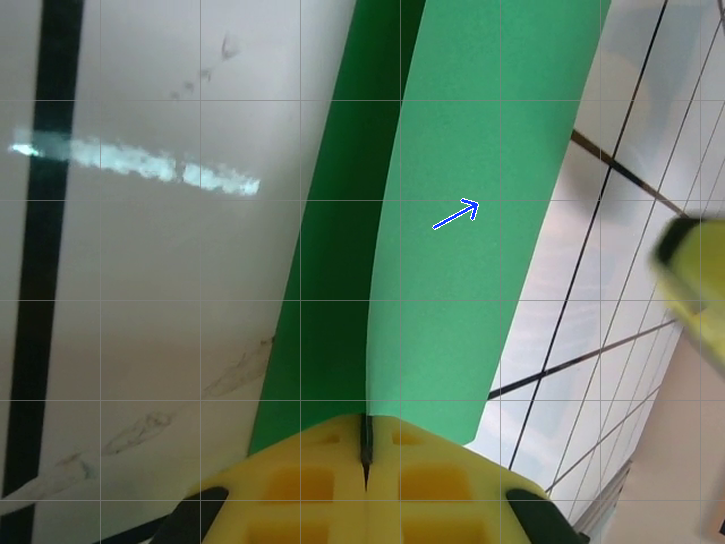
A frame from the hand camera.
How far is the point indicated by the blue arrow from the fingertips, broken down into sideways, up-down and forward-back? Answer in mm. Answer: Shift 29 mm right, 37 mm up and 45 mm forward.
